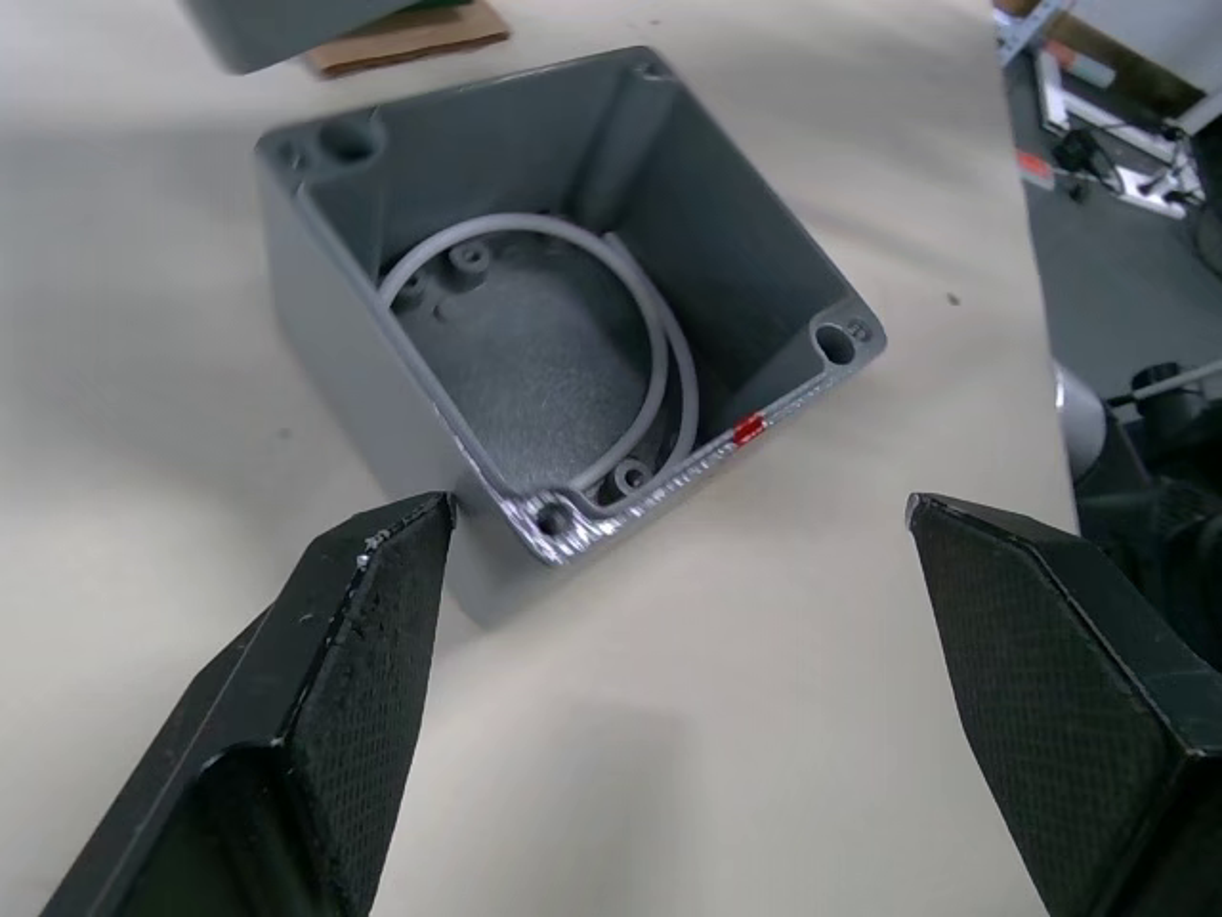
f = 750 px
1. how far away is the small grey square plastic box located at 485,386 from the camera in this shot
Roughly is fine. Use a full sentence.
The small grey square plastic box located at 485,386 is at a depth of 14cm.
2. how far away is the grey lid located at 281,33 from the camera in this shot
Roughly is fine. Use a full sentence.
The grey lid located at 281,33 is at a depth of 10cm.
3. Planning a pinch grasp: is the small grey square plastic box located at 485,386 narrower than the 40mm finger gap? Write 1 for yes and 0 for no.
0
